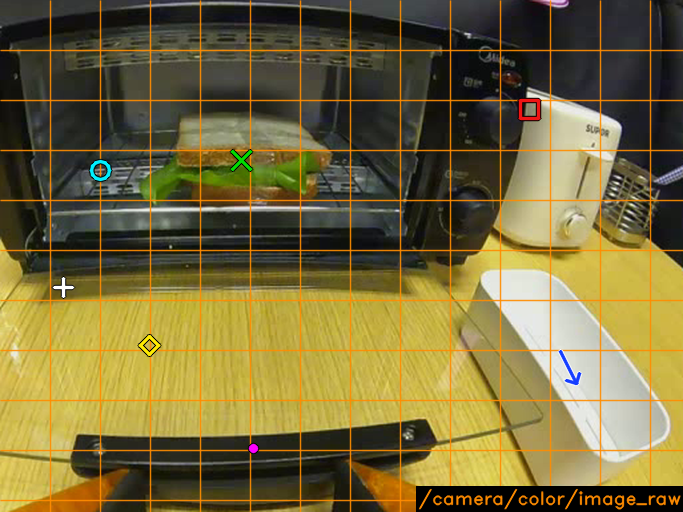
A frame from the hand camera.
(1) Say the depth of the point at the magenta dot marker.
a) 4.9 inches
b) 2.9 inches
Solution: a
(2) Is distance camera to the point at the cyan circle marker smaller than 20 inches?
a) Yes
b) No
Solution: a
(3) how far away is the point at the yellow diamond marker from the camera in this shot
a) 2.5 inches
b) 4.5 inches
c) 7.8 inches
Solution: c
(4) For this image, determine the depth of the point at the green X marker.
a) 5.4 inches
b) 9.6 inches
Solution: b
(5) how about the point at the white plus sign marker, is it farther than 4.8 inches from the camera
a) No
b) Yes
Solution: b
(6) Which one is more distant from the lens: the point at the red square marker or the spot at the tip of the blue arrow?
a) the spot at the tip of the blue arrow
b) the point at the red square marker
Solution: b
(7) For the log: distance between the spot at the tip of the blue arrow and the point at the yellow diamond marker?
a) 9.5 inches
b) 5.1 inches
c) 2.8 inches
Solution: a
